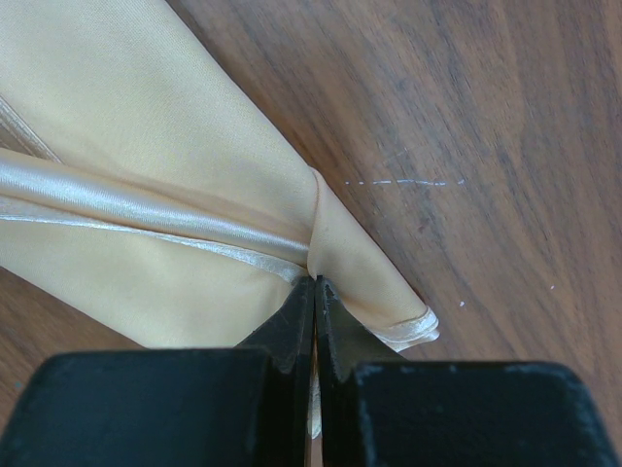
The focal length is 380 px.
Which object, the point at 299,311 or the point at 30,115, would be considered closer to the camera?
the point at 299,311

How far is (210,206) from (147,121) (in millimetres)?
35

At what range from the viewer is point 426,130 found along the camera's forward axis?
0.137 metres

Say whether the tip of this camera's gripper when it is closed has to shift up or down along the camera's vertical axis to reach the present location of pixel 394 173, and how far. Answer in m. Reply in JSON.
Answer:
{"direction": "up", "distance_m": 0.042}

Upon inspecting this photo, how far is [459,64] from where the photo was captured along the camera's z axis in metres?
0.129

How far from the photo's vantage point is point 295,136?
5.44 inches

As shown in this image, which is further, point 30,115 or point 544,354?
point 544,354

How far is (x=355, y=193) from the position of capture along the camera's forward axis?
145mm

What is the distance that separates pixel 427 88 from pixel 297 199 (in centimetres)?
6.0

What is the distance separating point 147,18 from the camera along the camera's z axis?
0.120 m

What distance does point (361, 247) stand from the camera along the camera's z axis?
0.143 meters

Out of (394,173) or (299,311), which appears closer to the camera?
(299,311)

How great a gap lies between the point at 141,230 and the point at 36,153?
0.045m

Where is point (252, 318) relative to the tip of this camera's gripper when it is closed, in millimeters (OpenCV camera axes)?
(-25, 13, 2)

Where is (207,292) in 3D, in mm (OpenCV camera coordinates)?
(-43, 20, 148)

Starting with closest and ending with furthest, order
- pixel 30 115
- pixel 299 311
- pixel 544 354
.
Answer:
pixel 299 311 → pixel 30 115 → pixel 544 354

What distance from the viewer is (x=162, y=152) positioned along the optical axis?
0.433 feet

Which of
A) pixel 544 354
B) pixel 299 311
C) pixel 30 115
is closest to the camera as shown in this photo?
pixel 299 311

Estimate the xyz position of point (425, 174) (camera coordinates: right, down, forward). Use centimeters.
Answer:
(4.0, -2.4, 14.3)

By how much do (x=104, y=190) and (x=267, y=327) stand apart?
79 mm

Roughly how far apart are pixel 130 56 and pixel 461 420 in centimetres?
13.8

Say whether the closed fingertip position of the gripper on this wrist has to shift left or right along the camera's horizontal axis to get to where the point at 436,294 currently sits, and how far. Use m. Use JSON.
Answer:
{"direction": "right", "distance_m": 0.051}

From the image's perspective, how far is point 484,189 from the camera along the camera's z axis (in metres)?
0.144

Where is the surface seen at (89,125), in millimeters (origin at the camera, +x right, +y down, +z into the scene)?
(-78, -39, 129)

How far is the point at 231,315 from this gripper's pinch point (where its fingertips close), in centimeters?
3.5

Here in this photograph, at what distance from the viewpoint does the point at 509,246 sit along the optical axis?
152 mm
